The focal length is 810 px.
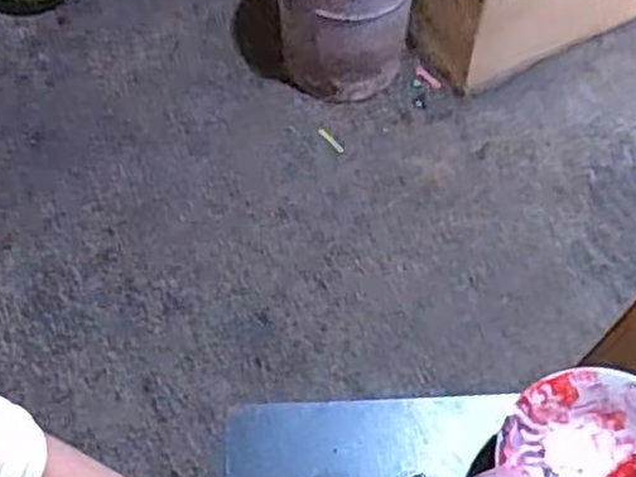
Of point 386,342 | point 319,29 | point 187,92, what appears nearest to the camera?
point 386,342

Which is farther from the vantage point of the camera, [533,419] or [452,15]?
[452,15]

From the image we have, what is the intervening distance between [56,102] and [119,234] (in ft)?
1.324

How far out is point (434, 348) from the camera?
1.455 m

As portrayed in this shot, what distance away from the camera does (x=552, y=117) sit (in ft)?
5.724

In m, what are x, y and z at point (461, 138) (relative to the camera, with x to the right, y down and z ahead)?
(0.293, -0.206, 1.719)

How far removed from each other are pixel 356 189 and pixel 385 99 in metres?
0.234

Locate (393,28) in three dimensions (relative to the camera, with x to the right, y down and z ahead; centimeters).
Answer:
(14.7, -41.9, 166.3)

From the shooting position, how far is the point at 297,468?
639 mm

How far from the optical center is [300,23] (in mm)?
1614

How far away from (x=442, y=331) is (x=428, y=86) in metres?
0.574

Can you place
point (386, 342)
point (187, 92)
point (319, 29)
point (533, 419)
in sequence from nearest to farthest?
point (533, 419) < point (386, 342) < point (319, 29) < point (187, 92)

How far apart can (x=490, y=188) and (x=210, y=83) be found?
0.650 m

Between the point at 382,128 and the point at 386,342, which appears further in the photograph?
the point at 382,128

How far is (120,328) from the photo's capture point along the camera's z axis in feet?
4.828

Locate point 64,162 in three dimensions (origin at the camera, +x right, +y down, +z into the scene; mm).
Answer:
(-546, -164, 1705)

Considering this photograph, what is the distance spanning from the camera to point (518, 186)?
5.440 feet

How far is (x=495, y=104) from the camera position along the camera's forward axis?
176.4 cm

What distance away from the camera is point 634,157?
1.705 meters

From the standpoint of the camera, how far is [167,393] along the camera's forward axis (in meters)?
1.412

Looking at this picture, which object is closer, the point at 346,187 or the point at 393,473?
the point at 393,473

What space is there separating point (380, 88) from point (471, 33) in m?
0.212

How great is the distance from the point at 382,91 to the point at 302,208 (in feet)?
1.075
